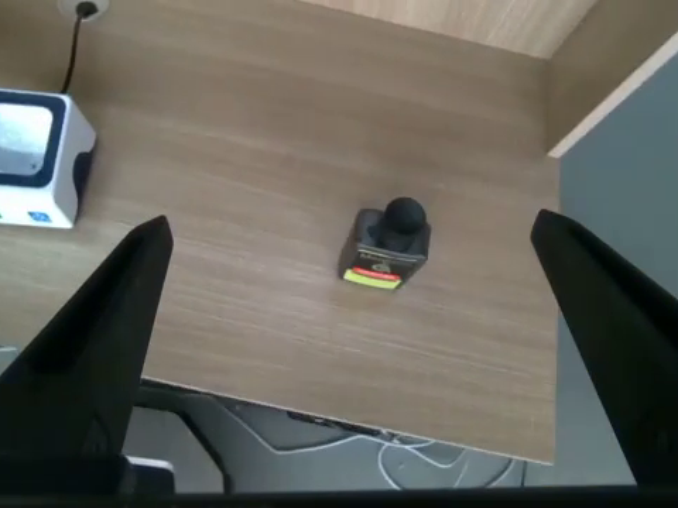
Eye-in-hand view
Q: distance camera the dark bottle seen at (386, 250)
A: The image puts the dark bottle seen at (386, 250) at a depth of 0.37 meters.
Q: Say whether pixel (415, 181) sits closer to the lens than pixel (622, 146) does. Answer yes or no.
A: yes
Q: Guess how far pixel (593, 446) is from the lens.
A: From where the picture was taken, pixel (593, 446) is about 1.25 meters away.
